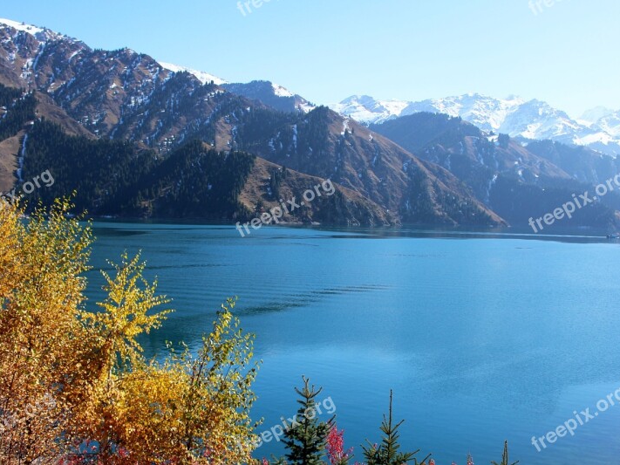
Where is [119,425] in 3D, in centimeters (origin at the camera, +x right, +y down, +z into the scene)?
(-791, 799, 2235)

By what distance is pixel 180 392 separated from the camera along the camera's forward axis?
74.8 ft

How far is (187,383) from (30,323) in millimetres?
7206

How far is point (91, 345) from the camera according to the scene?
23.8 m

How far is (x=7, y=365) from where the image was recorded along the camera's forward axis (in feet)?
68.5

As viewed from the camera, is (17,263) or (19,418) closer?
(19,418)

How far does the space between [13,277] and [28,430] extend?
36.6 ft

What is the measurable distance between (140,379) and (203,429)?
4.32 meters

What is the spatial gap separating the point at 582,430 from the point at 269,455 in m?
30.5

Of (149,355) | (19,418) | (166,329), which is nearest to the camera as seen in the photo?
(19,418)

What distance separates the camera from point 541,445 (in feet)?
160

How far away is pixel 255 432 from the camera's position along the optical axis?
4849cm

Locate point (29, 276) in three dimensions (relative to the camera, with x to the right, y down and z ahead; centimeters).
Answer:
(-1437, 223, 2756)

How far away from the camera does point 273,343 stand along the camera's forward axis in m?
76.1

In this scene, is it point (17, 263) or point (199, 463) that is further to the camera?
point (17, 263)

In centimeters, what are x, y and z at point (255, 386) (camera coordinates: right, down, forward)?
(-597, 1665, 5867)

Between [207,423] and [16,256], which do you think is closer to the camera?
[207,423]

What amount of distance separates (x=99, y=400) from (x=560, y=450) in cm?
4166

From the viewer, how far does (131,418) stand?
2257 cm

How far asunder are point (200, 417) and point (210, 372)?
5.88 ft

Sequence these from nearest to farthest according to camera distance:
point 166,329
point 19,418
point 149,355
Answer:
point 19,418
point 149,355
point 166,329

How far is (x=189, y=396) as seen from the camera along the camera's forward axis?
2166 centimetres

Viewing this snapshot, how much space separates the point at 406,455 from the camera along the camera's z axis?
25.1 meters
